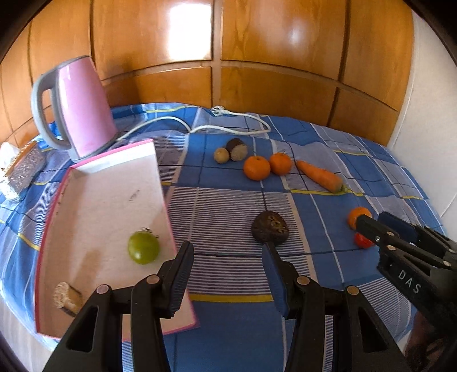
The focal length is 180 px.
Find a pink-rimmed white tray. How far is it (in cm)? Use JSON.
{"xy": [94, 200], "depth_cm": 21.5}
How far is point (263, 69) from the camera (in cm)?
37.8
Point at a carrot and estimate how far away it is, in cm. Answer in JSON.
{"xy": [319, 176], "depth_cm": 26.4}
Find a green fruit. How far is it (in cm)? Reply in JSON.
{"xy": [143, 247], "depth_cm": 14.5}
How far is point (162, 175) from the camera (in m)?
0.262
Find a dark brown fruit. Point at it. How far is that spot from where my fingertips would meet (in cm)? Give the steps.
Where the fingertips would meet: at (226, 245), depth ≈ 13.1 cm
Dark brown fruit: at (270, 227), depth ≈ 18.1 cm
Forward = object depth - fingertip depth = 18.1 - 13.1 = 5.0 cm
Right of the fingertips ≈ 4.6 cm
Down from the fingertips ≈ -0.5 cm
Total distance = √(forward² + right² + down²) = √(5.0² + 4.6² + (-0.5)²) = 6.8 cm
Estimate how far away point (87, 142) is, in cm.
27.5
